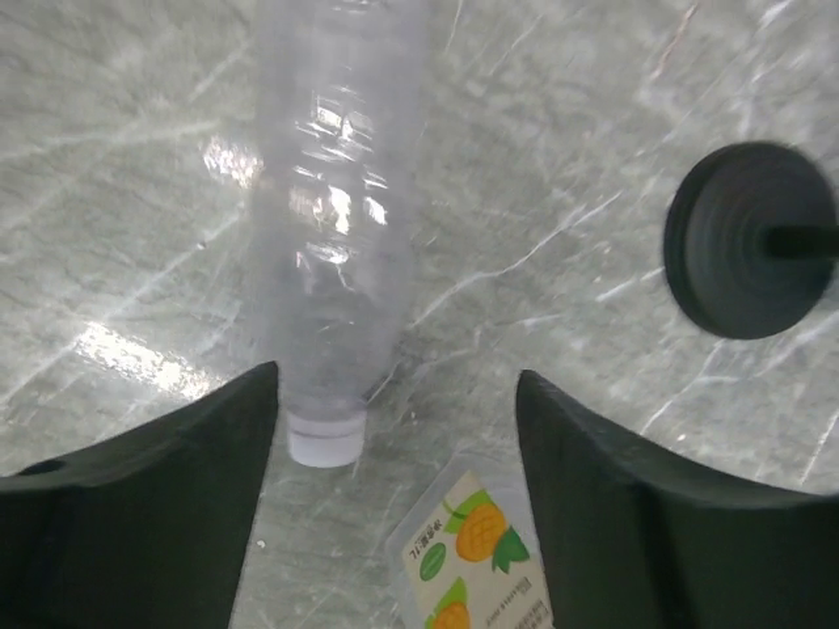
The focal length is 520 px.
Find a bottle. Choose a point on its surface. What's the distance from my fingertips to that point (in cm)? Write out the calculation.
Where the fingertips would meet: at (397, 378), depth ≈ 14.9 cm
Bottle: at (328, 282), depth ≈ 24.0 cm
Forward = object depth - fingertip depth = 24.0 - 14.9 = 9.1 cm
Right of the fingertips ≈ -3.6 cm
Down from the fingertips ≈ -3.4 cm
Total distance = √(forward² + right² + down²) = √(9.1² + (-3.6)² + (-3.4)²) = 10.4 cm
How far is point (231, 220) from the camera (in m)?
0.226
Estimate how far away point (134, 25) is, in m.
0.208
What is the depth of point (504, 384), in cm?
26.7
